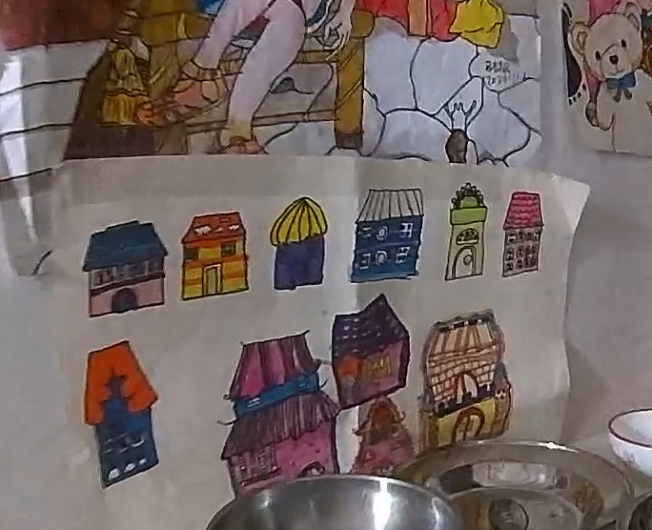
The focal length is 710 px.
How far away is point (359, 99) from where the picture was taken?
0.446 meters

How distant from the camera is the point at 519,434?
51.6cm

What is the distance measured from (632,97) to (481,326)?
0.806 ft

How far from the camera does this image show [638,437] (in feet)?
1.608

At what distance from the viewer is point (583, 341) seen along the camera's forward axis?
551mm

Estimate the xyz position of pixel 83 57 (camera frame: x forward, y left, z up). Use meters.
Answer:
(0.366, 0.134, 0.117)

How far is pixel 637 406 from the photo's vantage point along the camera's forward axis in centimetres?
58.3

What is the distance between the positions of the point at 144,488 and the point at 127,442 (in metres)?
0.030

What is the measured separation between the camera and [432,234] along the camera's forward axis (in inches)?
18.81

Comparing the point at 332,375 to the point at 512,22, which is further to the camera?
the point at 512,22

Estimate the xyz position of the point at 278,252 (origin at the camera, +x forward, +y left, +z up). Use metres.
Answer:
(0.428, 0.028, 0.008)

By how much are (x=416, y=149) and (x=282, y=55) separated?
0.364ft

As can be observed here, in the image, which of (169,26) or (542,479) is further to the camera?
(542,479)

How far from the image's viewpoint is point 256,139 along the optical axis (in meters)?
0.417

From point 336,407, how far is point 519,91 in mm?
260

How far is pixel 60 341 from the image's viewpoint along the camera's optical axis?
0.375 meters

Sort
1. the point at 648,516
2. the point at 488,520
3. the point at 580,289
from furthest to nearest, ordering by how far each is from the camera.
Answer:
1. the point at 580,289
2. the point at 488,520
3. the point at 648,516

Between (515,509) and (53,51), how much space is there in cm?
39.4

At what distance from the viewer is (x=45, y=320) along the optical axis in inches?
14.59

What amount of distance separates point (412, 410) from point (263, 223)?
0.540ft

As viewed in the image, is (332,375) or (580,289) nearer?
(332,375)

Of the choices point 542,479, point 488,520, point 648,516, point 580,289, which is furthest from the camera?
point 580,289

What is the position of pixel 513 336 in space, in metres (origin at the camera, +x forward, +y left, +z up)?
(0.517, -0.139, -0.051)
